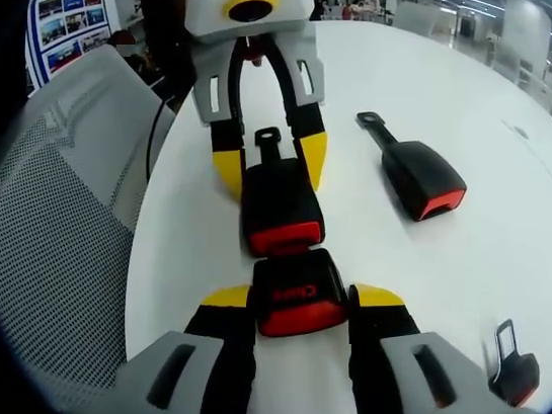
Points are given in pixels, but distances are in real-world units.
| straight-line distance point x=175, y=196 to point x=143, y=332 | 0.129 meters |
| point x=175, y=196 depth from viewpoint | 0.194 meters |
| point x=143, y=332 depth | 0.116 meters |
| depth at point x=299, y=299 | 0.101 meters |
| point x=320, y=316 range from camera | 0.098 meters |
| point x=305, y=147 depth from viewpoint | 0.152 meters |
